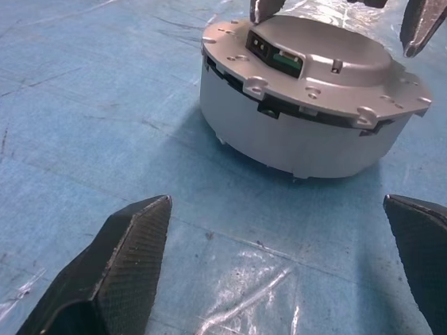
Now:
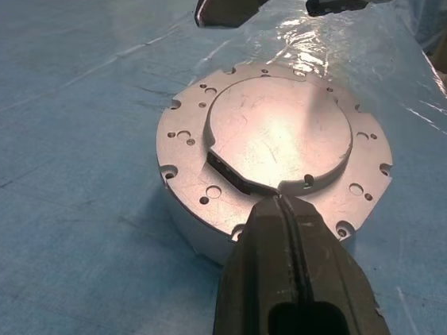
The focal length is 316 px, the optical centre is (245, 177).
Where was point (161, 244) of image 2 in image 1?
[181, 144]
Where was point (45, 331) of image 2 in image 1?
[76, 197]
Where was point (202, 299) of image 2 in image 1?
[218, 189]
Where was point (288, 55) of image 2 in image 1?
[308, 6]
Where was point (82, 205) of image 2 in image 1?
[107, 107]
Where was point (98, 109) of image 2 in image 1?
[120, 33]
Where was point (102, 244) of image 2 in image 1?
[126, 139]
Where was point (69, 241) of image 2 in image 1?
[95, 133]
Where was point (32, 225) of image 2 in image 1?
[61, 118]
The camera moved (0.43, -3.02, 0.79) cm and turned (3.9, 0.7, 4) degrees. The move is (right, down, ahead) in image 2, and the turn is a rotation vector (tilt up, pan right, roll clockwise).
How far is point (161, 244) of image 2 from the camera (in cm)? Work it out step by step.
Match in image 1: (181, 144)
Lens distortion: small
Without the rotation = (181, 144) rotated by (-3.9, -0.7, -4) degrees = (176, 170)
Disparity in y = 170 - 244 = -74 px
Pixels from centre = 170 - 177 = -7 px
Depth = (focal length * move down - pixels from centre * move ahead) / disparity = (316 * (-3.02) - (-7) * 0.79) / (-74) = (-954.32 - (-5.53)) / (-74) = -948.79 / (-74) = 12.8 cm
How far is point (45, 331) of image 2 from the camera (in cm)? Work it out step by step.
Match in image 1: (76, 197)
Lens distortion: small
Without the rotation = (76, 197) rotated by (-3.9, -0.7, -4) degrees = (72, 231)
Disparity in y = 231 - 331 = -100 px
Pixels from centre = 231 - 177 = 54 px
Depth = (focal length * move down - pixels from centre * move ahead) / disparity = (316 * (-3.02) - 54 * 0.79) / (-100) = (-954.32 - 42.66) / (-100) = -996.98 / (-100) = 10.0 cm
